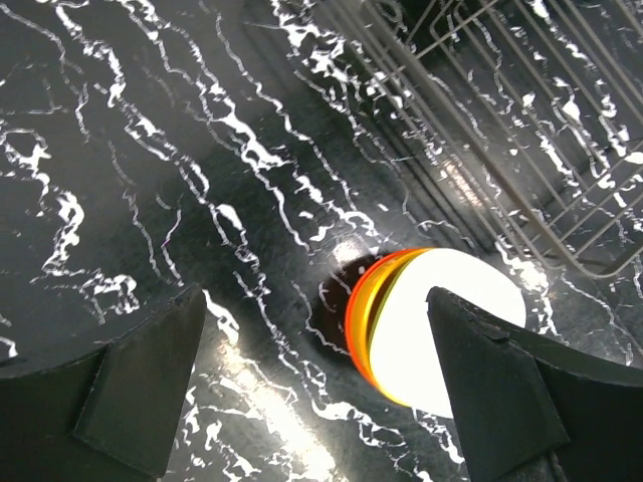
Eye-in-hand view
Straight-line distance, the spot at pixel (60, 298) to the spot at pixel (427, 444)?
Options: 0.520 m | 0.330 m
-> 0.330 m
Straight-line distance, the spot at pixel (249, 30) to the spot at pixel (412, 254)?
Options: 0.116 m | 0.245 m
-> 0.245 m
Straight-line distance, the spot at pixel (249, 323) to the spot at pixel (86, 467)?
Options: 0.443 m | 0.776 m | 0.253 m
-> 0.253 m
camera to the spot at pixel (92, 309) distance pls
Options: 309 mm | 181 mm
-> 309 mm
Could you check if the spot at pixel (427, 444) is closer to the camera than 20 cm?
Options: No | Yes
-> No
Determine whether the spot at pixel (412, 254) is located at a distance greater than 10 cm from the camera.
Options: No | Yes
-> Yes
